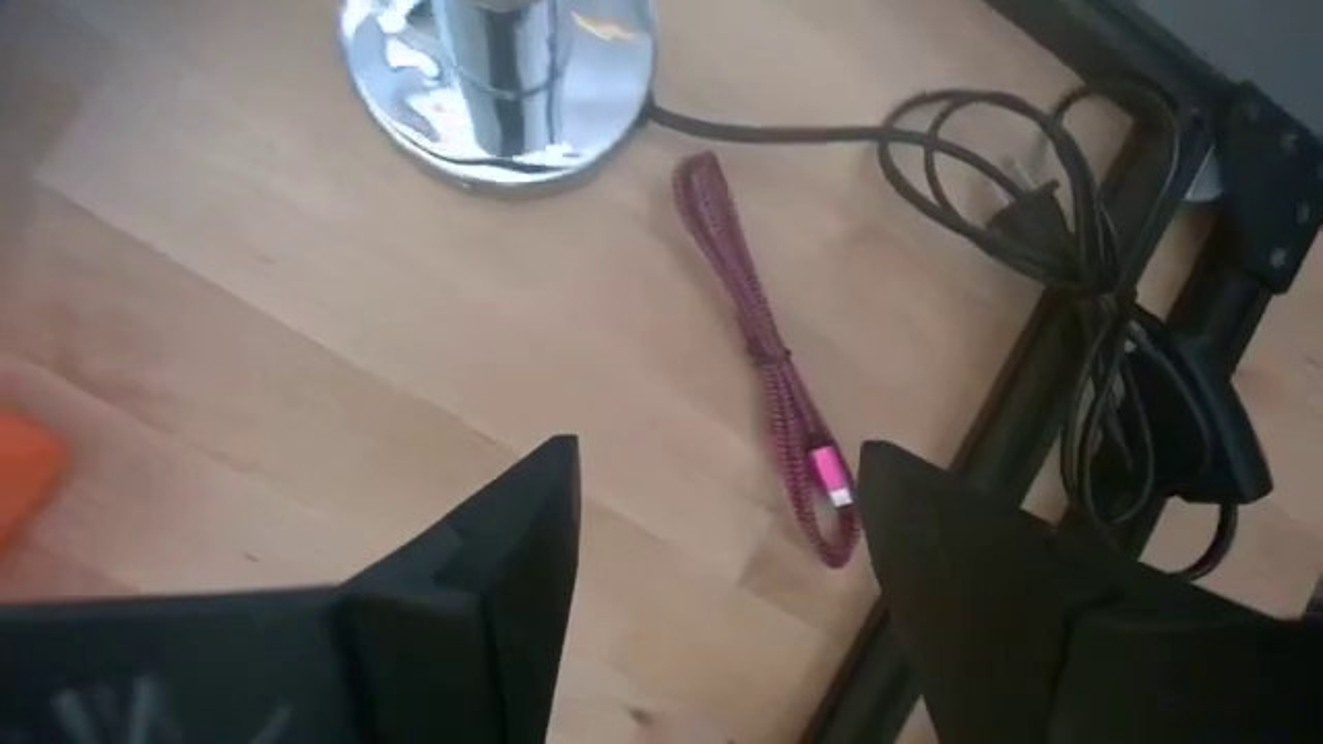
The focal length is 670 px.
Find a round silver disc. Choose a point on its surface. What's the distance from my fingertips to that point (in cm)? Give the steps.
Where the fingertips would meet: at (726, 483), depth ≈ 10.9 cm
Round silver disc: at (503, 83), depth ≈ 20.3 cm
Forward = object depth - fingertip depth = 20.3 - 10.9 = 9.4 cm
Right of the fingertips ≈ -5.8 cm
Down from the fingertips ≈ -10.5 cm
Distance = sqrt(forward^2 + right^2 + down^2) = sqrt(9.4^2 + (-5.8)^2 + (-10.5)^2) = 15.2 cm
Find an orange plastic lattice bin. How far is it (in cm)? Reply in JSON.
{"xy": [34, 455], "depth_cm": 19.3}
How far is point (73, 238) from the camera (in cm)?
20.0
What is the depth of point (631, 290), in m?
0.230
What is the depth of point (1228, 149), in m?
0.247
